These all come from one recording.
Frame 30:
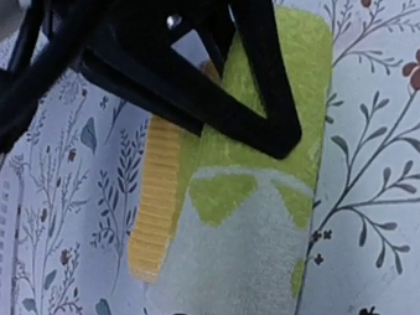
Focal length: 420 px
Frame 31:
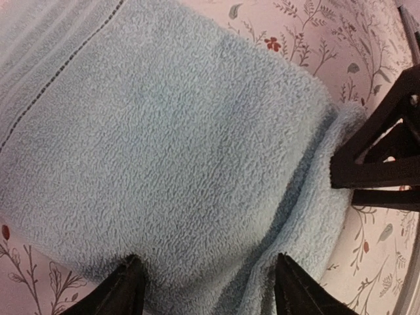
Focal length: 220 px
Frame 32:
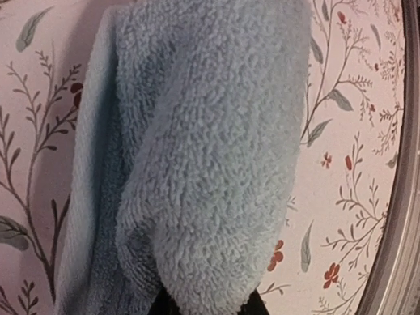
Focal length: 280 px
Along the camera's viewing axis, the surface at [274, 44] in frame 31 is 14.8 centimetres out.
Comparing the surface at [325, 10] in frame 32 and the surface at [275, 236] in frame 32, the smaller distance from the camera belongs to the surface at [275, 236] in frame 32.
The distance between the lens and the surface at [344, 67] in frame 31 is 16.8 centimetres.
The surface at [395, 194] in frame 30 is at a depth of 14.6 centimetres.
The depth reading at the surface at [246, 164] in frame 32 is 6.9 centimetres.
